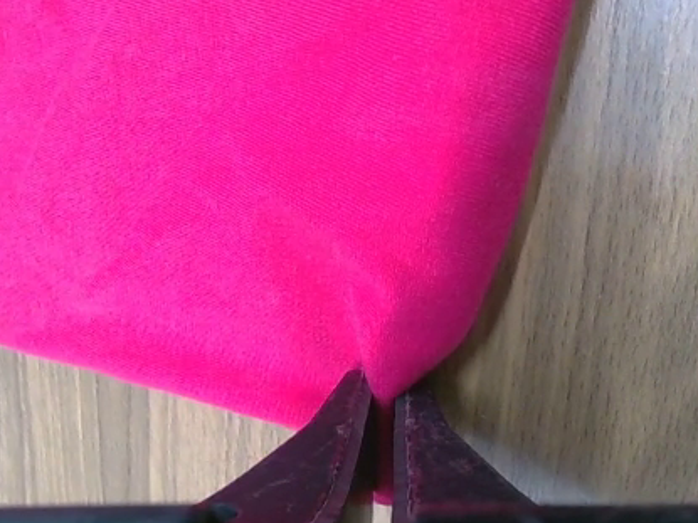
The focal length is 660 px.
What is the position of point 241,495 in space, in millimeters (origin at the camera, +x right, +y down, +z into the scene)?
(-13, 28, 79)

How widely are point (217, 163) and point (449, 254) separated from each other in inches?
2.23

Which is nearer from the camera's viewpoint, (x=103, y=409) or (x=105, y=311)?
(x=105, y=311)

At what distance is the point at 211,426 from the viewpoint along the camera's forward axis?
184mm

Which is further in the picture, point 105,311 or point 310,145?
point 105,311

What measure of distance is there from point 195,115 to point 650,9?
9.4cm

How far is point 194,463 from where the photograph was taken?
0.190 m

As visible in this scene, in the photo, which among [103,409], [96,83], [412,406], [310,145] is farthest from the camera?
[103,409]

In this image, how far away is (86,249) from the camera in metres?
0.173

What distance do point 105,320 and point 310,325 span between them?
6.1cm

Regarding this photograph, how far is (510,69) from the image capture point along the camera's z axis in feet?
0.387

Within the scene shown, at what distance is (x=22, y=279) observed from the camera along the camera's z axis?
0.612 feet

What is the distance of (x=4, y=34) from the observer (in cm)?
17.3

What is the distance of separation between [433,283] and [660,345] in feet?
0.149

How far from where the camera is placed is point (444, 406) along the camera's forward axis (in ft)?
0.477

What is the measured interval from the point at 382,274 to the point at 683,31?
0.070 metres

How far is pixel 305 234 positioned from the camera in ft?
0.467

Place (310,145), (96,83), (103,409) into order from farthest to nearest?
1. (103,409)
2. (96,83)
3. (310,145)

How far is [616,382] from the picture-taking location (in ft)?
0.411

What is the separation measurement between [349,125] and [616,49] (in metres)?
0.052

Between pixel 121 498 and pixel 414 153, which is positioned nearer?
pixel 414 153

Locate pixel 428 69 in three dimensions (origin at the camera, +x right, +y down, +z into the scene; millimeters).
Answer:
(15, -35, 124)

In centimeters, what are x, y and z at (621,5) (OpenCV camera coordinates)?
(4.8, -4.5, 11.4)
